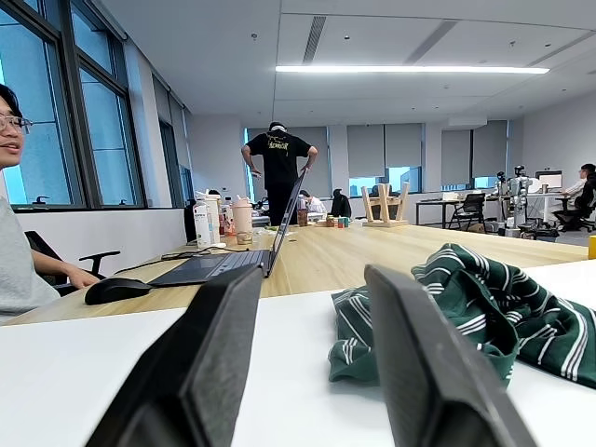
### Please tell me the depth of the T-shirt @ column 465, row 306 as seen from the camera. Answer in a sentence.
The camera is separated from the T-shirt @ column 465, row 306 by 22.4 cm.

### Please report the distance between the lens and the spot at pixel column 203, row 252. Answer in a sentence.
The distance from the camera to the spot at pixel column 203, row 252 comes out to 82.9 cm.

### For this image, determine the depth of the spot at pixel column 350, row 357. Answer in a sentence.
Seen from the camera, the spot at pixel column 350, row 357 lies at a depth of 20.4 cm.

### distance from camera to the spot at pixel column 513, row 304? Answer in a sentence.
Relative to the camera, the spot at pixel column 513, row 304 sits at a depth of 23.5 cm.

### Along the viewing direction, how far away is the spot at pixel column 161, row 337? Answer in a sentence.
Seen from the camera, the spot at pixel column 161, row 337 lies at a depth of 6.3 cm.

